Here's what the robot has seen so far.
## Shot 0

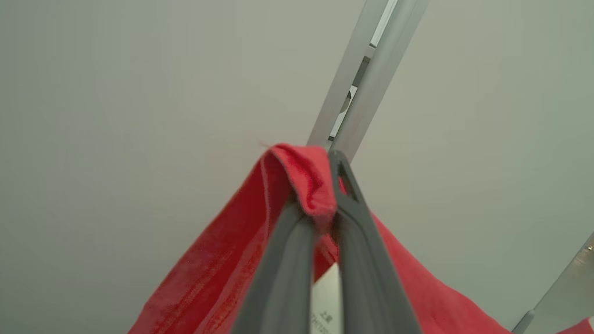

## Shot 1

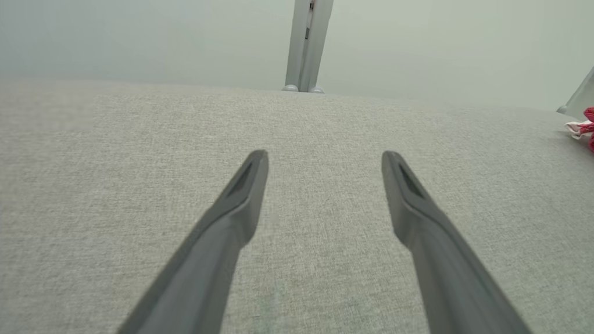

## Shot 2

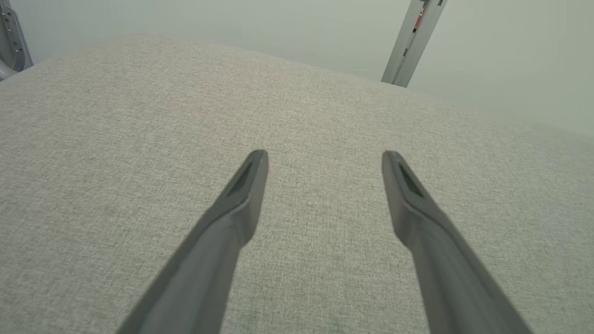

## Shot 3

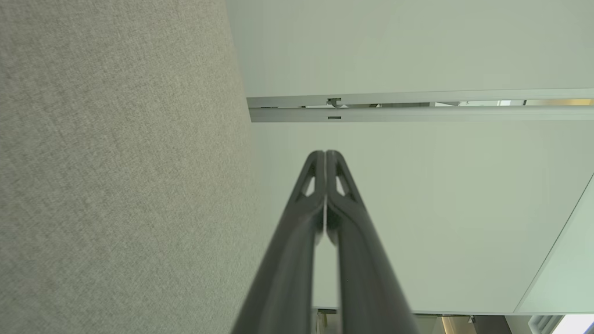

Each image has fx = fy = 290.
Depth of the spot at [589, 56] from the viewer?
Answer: I'd estimate 0.560 m.
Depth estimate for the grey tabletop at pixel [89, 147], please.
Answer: Around 0.173 m.
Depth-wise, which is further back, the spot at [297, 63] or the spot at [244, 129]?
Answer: Farther: the spot at [297, 63]
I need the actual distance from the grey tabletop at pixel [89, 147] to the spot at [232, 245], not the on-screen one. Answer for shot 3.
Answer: 0.227 m or so.
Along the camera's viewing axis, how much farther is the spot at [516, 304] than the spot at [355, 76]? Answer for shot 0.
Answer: Looks like 0.487 m.
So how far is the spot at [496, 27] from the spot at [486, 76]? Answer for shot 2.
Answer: Roughly 0.131 m.
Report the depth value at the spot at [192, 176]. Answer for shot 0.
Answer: 0.382 m, roughly.
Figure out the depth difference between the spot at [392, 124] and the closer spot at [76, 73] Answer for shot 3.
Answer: Depth difference is 0.582 m.
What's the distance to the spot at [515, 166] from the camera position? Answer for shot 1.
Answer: About 0.289 m.
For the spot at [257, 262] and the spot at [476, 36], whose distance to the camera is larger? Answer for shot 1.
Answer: Looks like the spot at [476, 36].
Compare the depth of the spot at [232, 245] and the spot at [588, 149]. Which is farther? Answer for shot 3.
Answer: That's the spot at [588, 149].
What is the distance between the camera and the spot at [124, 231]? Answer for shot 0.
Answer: Somewhere near 0.394 m.
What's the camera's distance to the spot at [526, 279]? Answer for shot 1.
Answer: Somewhere near 0.186 m.
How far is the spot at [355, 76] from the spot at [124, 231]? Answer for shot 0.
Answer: approx 0.379 m
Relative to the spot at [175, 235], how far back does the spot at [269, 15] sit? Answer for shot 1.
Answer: Close to 0.373 m.
